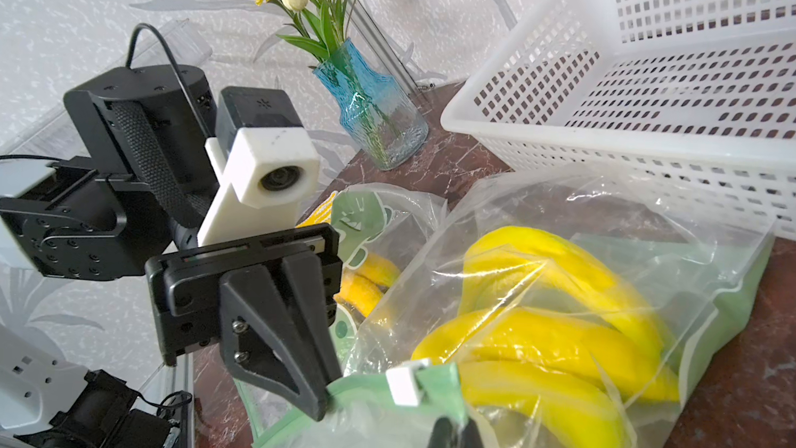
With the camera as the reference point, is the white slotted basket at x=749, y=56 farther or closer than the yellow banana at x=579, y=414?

Farther

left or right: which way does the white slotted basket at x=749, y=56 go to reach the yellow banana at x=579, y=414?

Left

